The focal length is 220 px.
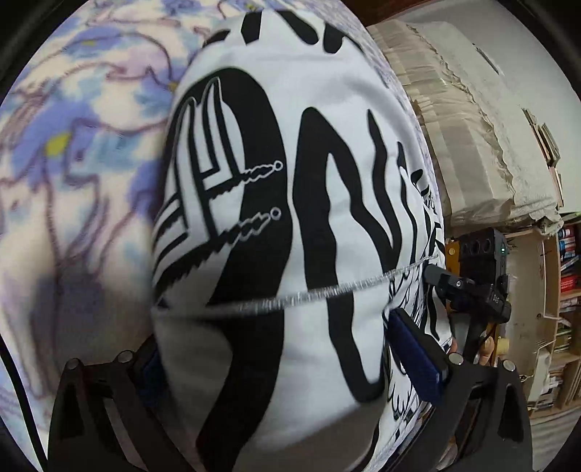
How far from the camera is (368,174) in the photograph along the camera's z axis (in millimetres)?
90

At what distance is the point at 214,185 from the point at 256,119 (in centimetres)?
2.7

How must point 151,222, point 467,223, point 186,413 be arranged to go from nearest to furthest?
1. point 186,413
2. point 151,222
3. point 467,223

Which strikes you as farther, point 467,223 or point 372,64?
point 467,223

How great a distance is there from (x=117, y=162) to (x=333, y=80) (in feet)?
0.351

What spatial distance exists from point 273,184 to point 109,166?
0.081 meters

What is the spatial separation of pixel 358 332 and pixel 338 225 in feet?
0.125

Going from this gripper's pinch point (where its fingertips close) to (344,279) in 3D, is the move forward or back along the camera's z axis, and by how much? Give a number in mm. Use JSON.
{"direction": "back", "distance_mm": 59}

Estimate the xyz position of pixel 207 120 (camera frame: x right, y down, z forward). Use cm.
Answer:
(-2.7, -4.2, 6.2)

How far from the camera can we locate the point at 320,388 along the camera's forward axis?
0.199ft

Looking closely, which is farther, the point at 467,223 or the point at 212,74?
the point at 467,223

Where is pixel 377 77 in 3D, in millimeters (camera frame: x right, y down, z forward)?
(53, -101, 98)

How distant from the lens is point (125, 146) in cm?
7.8

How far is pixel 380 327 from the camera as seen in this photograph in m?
0.081

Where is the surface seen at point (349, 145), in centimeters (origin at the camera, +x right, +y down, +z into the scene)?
(2.5, -4.2, 8.4)

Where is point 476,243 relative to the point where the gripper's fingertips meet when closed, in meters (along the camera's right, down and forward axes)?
(0.265, -0.039, 0.103)

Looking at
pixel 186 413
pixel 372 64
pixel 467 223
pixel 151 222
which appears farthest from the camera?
pixel 467 223

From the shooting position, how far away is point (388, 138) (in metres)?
0.111

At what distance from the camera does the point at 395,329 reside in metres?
0.089

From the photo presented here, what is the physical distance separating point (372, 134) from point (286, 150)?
0.188 feet

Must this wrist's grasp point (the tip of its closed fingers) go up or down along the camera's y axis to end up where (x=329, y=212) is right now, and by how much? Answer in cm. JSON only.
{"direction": "up", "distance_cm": 4.6}

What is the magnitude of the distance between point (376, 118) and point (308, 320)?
108 millimetres

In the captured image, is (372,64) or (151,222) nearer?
(151,222)

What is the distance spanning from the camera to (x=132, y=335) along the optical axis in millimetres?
74

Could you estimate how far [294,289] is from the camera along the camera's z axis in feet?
0.207

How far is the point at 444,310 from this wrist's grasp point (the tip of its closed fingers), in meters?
0.204

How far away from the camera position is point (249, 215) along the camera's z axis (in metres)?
0.061
